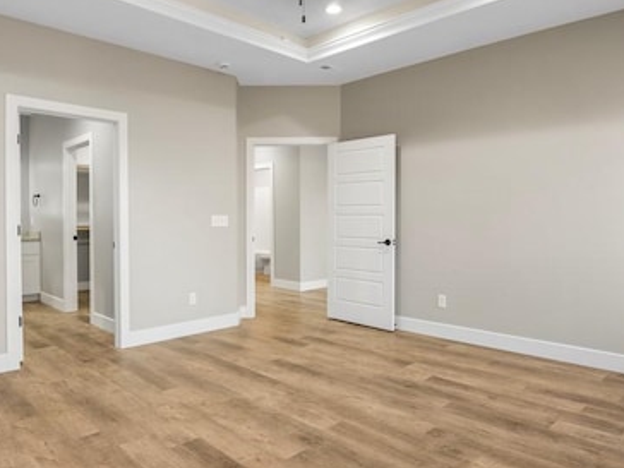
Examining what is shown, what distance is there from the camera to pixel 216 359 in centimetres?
422

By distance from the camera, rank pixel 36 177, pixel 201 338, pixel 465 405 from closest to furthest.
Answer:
pixel 465 405, pixel 201 338, pixel 36 177

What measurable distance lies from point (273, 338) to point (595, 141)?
11.4 feet

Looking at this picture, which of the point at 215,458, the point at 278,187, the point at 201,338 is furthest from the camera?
the point at 278,187

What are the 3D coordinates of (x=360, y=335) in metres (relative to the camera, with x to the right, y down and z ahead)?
(0.52, 1.09, 5.19)

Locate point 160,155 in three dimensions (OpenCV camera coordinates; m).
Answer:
(-1.57, -0.82, 4.82)

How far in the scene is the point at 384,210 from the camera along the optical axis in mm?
5384

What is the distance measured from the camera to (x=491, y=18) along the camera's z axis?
395 centimetres

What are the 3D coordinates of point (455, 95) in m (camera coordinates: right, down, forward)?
(1.46, -1.43, 4.92)

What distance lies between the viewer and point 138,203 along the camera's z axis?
4661 mm

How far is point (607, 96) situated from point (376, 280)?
2803 millimetres

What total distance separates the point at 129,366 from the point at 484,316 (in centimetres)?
335

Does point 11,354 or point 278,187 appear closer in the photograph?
point 11,354

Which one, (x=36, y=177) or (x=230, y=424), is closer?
(x=230, y=424)

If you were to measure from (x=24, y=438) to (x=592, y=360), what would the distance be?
4.25m

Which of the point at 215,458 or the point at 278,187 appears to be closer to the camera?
the point at 215,458

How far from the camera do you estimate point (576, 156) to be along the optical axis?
418cm

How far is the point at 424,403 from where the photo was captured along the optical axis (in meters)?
3.29

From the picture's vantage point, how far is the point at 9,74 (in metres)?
3.76

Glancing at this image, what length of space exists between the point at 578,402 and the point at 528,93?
2.67 m

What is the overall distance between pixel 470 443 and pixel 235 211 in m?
3.60

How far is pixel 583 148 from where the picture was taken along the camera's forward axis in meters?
4.14

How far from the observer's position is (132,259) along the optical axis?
15.2ft
